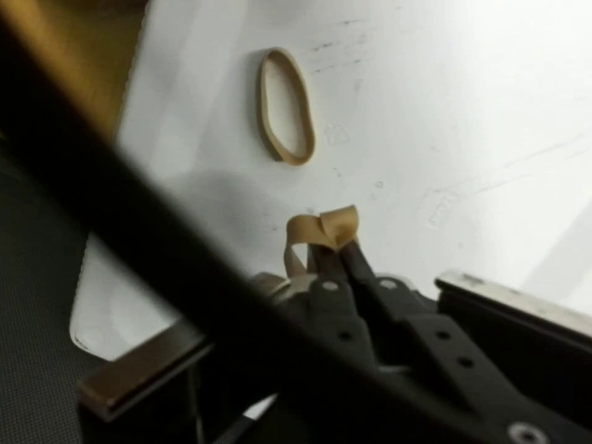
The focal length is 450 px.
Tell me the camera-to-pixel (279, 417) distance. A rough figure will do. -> Approx. 8 centimetres.
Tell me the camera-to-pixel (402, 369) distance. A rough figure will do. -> Approx. 10 centimetres.
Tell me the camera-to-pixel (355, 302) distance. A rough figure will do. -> Approx. 13 centimetres.
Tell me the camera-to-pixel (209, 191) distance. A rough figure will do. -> Approx. 24 centimetres.
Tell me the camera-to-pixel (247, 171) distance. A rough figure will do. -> Approx. 23 centimetres.
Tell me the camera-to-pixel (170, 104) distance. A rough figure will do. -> Approx. 22 centimetres.
